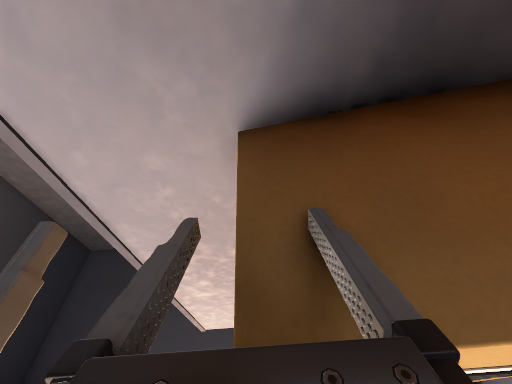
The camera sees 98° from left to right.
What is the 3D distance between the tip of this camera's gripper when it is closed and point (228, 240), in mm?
319

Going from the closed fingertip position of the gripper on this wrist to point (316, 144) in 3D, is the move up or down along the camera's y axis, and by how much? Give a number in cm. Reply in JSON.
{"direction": "up", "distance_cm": 7.4}

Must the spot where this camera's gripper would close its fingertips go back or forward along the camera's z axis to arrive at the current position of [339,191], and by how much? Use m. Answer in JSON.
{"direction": "forward", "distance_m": 0.021}

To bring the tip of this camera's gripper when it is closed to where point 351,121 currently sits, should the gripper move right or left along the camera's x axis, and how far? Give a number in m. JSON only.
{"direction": "right", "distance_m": 0.110}

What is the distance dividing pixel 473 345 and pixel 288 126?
9.20 inches

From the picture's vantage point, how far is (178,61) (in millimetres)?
226

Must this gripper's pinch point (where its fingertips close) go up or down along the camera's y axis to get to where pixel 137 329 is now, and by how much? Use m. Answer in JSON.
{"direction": "down", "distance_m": 0.026}

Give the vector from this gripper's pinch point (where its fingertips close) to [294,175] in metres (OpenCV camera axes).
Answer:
(0.038, -0.039, 0.044)

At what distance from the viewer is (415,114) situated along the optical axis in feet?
0.789

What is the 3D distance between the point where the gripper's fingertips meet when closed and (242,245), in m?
0.020

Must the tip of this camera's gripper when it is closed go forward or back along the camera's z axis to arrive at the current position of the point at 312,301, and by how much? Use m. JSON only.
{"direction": "back", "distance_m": 0.032}

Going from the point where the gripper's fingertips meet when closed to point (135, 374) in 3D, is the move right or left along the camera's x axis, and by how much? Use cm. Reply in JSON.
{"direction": "left", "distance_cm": 2.6}

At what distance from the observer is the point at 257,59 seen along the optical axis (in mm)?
228

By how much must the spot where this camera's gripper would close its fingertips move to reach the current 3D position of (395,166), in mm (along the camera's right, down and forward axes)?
(124, -45, 29)

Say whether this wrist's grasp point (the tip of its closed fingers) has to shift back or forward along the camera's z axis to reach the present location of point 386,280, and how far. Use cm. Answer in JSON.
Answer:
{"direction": "back", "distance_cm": 8.0}

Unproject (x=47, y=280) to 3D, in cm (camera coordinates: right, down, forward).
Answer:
(-144.9, 61.5, 155.0)

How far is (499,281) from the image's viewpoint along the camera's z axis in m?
0.124

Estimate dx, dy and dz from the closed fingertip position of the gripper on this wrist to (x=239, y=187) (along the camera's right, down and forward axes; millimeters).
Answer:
(-14, -27, 47)

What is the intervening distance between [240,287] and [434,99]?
0.291m

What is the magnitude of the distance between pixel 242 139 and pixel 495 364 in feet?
0.993
